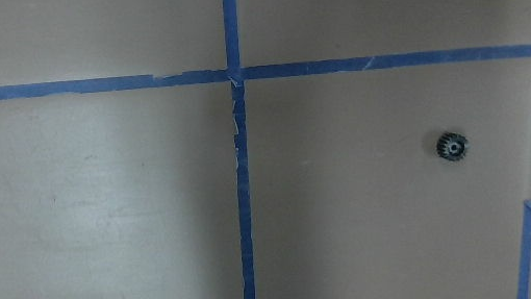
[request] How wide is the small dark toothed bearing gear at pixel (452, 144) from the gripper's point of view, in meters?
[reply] ~0.023 metres
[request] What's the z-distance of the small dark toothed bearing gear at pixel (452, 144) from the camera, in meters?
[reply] ~0.385 metres
